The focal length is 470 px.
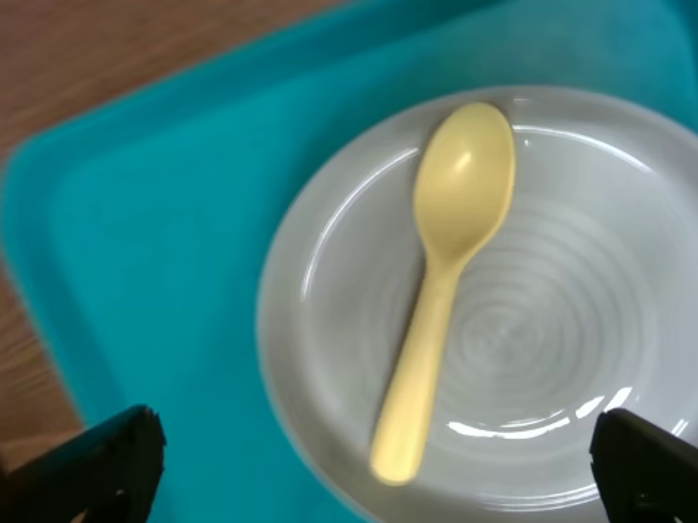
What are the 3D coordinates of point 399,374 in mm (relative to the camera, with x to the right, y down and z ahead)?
(21, 47, 195)

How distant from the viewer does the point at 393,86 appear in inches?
6.69

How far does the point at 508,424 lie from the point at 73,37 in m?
0.244

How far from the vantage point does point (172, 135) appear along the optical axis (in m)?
0.199

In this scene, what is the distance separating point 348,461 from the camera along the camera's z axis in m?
0.205

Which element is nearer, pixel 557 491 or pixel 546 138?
pixel 546 138

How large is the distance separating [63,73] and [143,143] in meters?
0.048

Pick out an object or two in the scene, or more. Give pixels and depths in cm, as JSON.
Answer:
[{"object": "grey plate", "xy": [643, 262], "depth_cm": 16.1}, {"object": "teal tray", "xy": [135, 218], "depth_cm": 21.4}]

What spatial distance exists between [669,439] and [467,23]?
139 millimetres

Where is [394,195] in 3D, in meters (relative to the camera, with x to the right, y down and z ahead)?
(0.017, -0.025, 0.176)

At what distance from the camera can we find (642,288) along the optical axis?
163 millimetres

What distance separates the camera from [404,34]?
162 mm

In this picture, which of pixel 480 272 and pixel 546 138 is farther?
pixel 480 272

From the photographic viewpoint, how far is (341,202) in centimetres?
18.1

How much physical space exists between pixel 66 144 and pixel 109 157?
0.054 ft

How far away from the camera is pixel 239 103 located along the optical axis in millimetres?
187

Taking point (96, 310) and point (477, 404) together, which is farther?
point (96, 310)

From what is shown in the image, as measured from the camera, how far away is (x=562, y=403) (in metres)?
0.183
